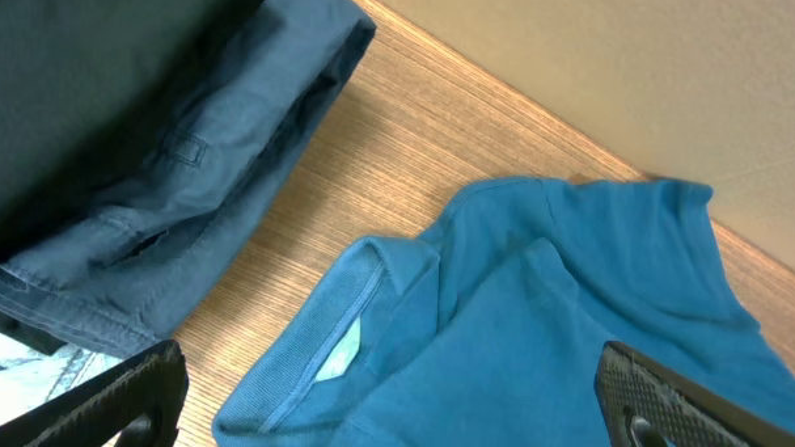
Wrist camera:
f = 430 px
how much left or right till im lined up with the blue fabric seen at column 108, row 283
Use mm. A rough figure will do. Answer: To line the gripper up with the blue fabric seen at column 108, row 283, it needs to move 137 mm to the left.
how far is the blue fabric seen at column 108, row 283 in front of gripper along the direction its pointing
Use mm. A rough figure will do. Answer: Looking down the gripper's axis, the fingertips are behind the blue fabric seen at column 108, row 283 by 96 mm.
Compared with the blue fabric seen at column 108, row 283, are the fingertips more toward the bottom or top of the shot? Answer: The fingertips are closer to the bottom edge than the blue fabric seen at column 108, row 283.
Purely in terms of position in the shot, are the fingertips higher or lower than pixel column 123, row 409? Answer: The fingertips are higher in the shot.
